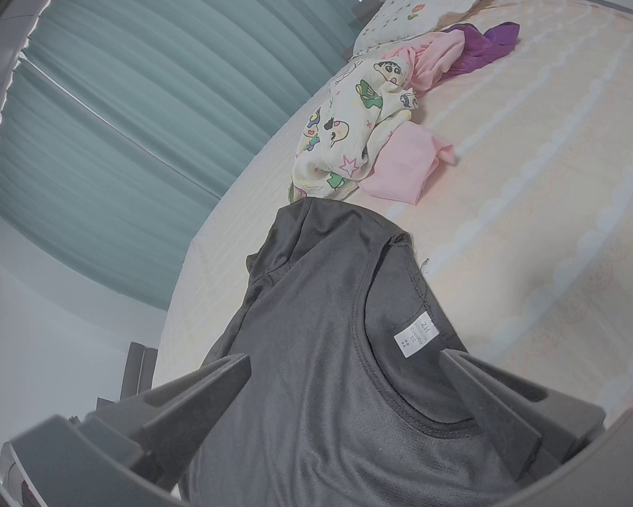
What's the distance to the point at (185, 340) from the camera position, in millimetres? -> I'd say 526 millimetres.
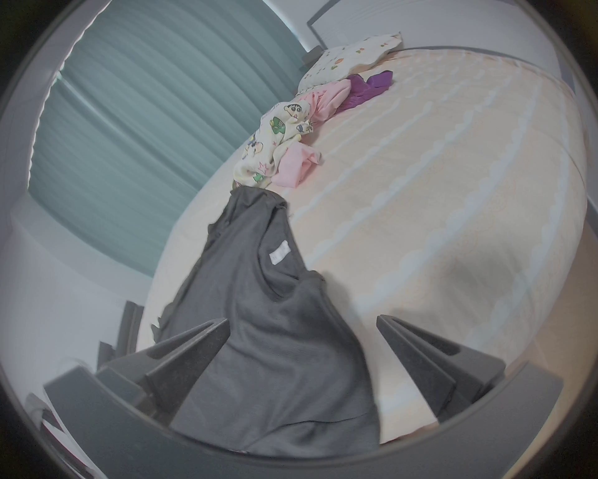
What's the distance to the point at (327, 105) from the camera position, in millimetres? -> I'd say 324 millimetres.
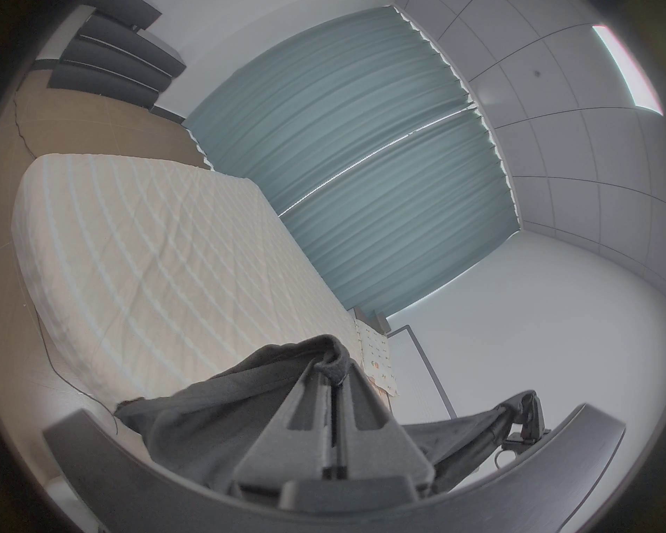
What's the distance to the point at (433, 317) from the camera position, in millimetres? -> I'd say 1724 millimetres.
